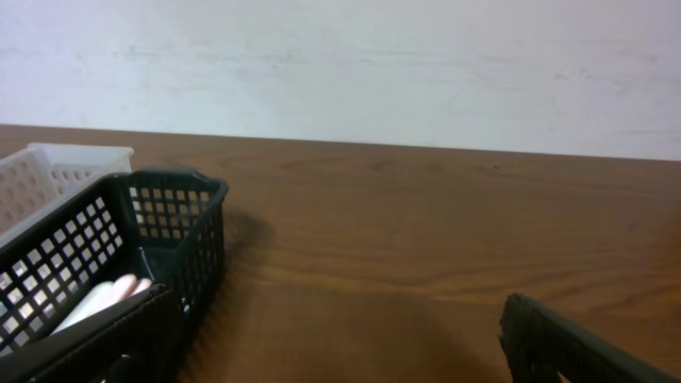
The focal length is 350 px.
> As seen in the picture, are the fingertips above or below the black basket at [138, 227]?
below
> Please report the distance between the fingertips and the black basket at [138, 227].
32.2 centimetres
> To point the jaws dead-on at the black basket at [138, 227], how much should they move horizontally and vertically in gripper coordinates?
left by 20.2 centimetres, down by 10.7 centimetres
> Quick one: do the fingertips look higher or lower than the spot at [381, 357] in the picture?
higher
